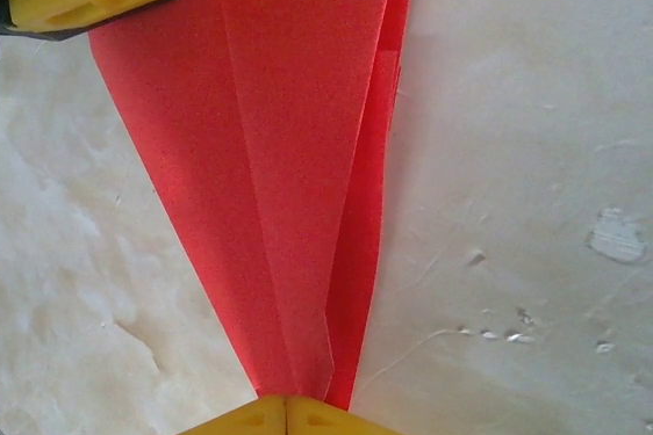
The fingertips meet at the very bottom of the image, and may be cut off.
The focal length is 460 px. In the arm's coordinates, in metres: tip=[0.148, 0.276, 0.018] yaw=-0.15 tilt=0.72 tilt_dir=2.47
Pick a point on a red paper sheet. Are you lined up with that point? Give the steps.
Red paper sheet: at (253, 85)
Where the gripper would land if lowered straight down: (308, 404)
Error right in the picture ≈ -0.012 m
Error up in the picture ≈ 0.069 m
Picture right, in the arm's axes = (cos(yaw), sin(yaw)) = (cos(-0.15), sin(-0.15)) = (0.989, -0.149)
Picture up, in the arm's axes = (-sin(yaw), cos(yaw)) = (0.149, 0.989)
Move = error right × picture right + error up × picture up = -0.012 × (0.989, -0.149) + 0.069 × (0.149, 0.989) = (-0.002, 0.070) m
New position = tip + move = (0.148, 0.276) + (-0.002, 0.070) = (0.146, 0.346) m
Length of the move = √((-0.002)² + 0.070²) = 0.070 m
Lined up (within 0.02 m)? 0.070 ≥ 0.02, so no
